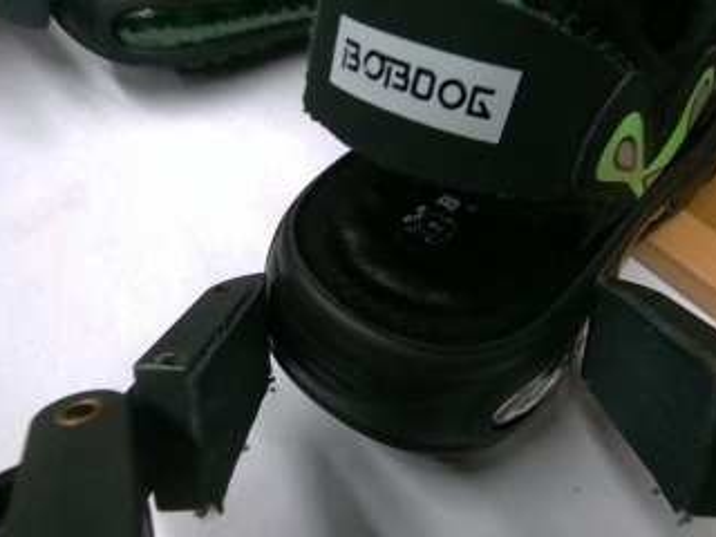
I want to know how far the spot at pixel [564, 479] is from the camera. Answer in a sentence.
It's 11.4 centimetres away.
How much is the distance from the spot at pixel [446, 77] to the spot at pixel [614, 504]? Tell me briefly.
Best guess: 10.7 centimetres.
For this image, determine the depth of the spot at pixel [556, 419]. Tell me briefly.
Roughly 12.2 centimetres.
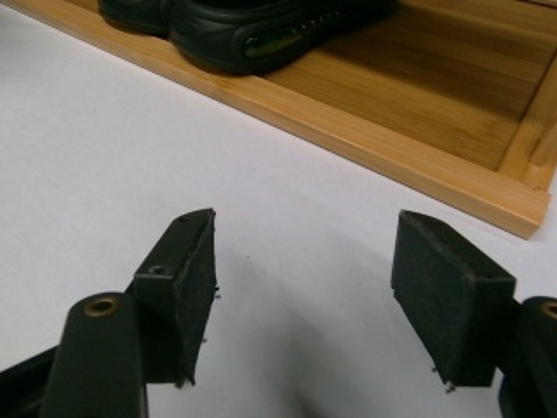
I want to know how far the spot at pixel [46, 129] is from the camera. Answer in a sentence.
It's 19.5 centimetres away.
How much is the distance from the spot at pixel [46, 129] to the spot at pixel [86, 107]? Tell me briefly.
Best guess: 2.5 centimetres.
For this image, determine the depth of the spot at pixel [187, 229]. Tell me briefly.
Roughly 8.7 centimetres.
